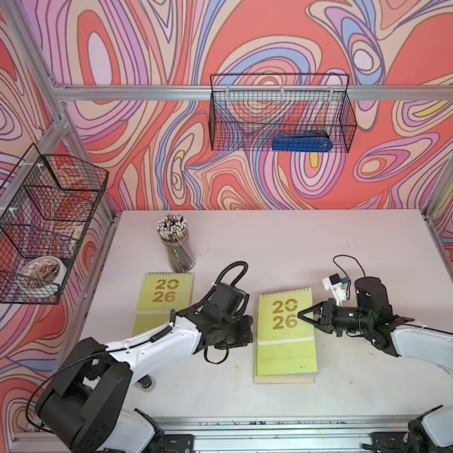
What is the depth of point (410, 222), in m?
1.214
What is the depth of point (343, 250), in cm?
113.1
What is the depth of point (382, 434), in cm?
76.8
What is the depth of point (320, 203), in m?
1.236
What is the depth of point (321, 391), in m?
0.840
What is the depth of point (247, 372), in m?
0.866
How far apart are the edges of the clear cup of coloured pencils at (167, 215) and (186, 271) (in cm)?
19.3
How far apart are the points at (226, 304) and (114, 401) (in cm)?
30.1
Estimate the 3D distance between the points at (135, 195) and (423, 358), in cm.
102.2
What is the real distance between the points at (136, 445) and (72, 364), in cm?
26.8
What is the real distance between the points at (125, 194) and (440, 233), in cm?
114.7
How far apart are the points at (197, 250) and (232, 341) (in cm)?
43.8
